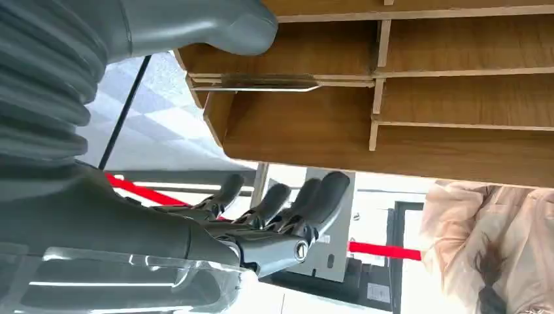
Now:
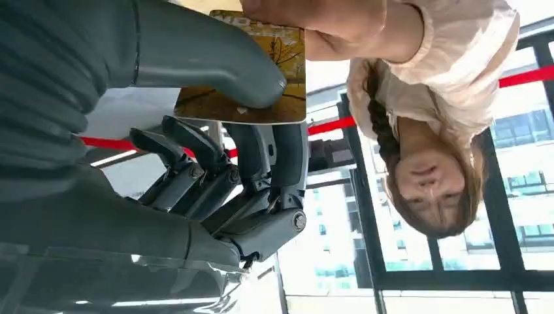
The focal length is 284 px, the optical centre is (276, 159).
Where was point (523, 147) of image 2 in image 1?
out of view
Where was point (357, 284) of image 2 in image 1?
out of view
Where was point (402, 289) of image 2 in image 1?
out of view
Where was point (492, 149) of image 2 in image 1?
out of view
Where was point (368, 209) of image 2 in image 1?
out of view
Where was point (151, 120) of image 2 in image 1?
[206, 165]
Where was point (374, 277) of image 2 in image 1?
out of view
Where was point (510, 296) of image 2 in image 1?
out of view
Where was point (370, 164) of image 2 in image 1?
[408, 288]
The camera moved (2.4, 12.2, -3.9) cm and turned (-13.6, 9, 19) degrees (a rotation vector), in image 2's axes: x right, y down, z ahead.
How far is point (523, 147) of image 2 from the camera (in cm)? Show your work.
In image 1: out of view, so can't triangulate
Depth by eye ≈ 286.5 cm
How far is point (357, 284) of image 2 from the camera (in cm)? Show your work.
In image 1: out of view, so can't triangulate
Depth by eye ≈ 360.0 cm
